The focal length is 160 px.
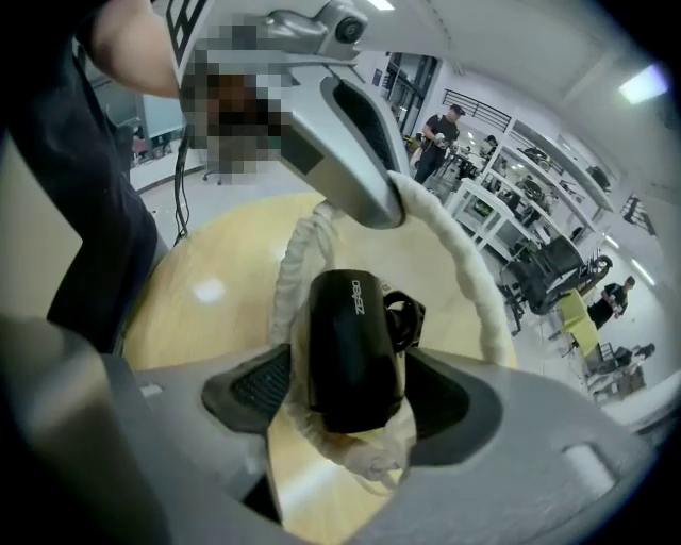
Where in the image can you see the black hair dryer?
(350,330)

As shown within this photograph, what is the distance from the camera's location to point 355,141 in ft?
0.221

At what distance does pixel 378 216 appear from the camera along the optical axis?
93mm

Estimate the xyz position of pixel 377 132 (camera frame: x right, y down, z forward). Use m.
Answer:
(0.022, -0.092, 0.089)

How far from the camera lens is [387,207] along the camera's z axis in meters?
0.088

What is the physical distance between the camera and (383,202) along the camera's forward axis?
0.085m

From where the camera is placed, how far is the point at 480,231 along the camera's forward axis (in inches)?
78.99

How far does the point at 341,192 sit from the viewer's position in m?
0.081

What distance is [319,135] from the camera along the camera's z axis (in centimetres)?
5.7

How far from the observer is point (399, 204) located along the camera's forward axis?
0.096m
